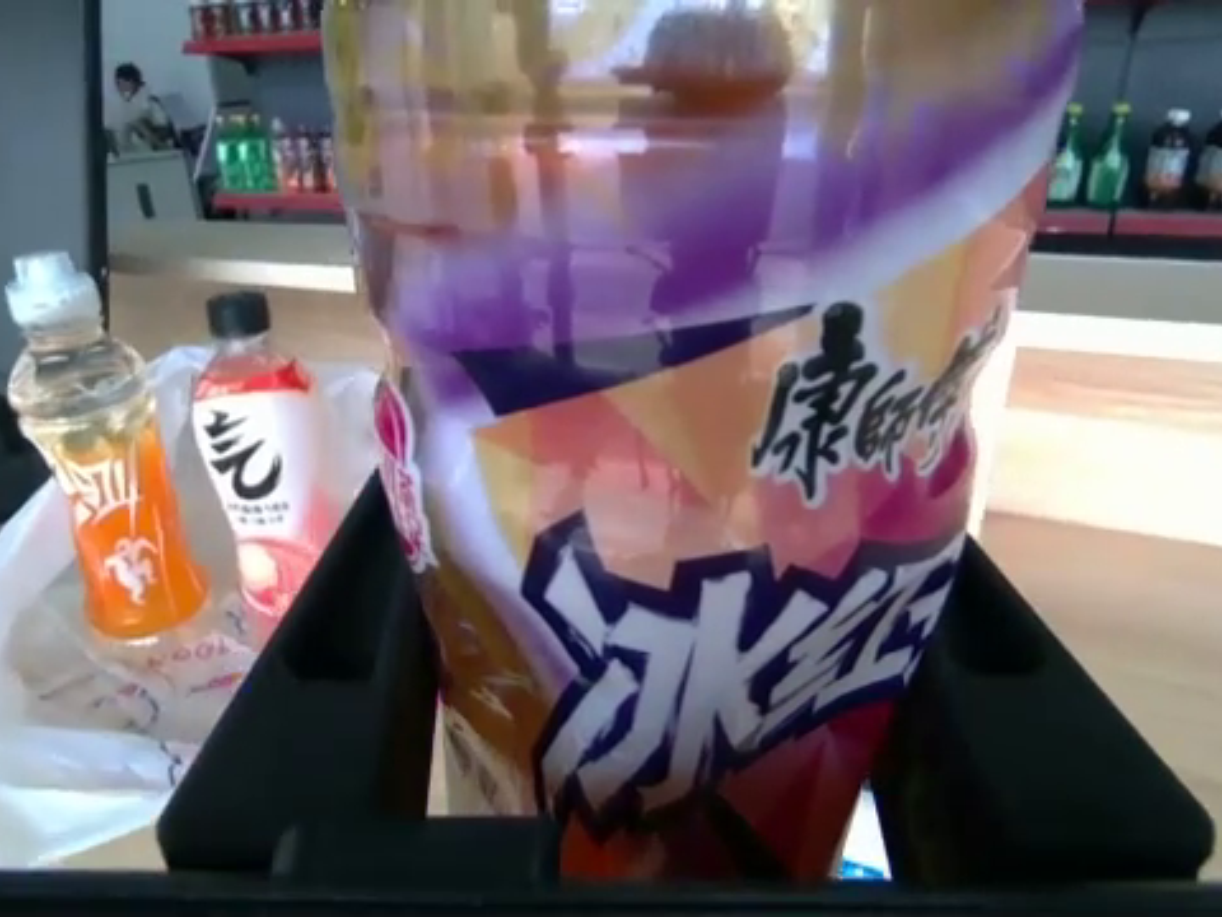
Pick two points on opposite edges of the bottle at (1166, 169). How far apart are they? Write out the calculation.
Real size ≈ 17.1 cm
Edge pixels: (1160, 206), (1176, 111)
Apparent size = sqrt((1176 - 1160)^2 + (206 - 111)^2) = 96 px
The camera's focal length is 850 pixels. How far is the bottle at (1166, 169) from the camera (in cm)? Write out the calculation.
Depth = focal length * real size / apparent size = 850 * 17.1 / 96 = 151.4 cm
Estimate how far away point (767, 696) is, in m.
0.077
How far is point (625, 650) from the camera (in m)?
0.074
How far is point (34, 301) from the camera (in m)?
0.412
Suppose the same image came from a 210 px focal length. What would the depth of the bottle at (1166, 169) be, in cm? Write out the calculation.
Depth = focal length * real size / apparent size = 210 * 17.1 / 96 = 37.4 cm
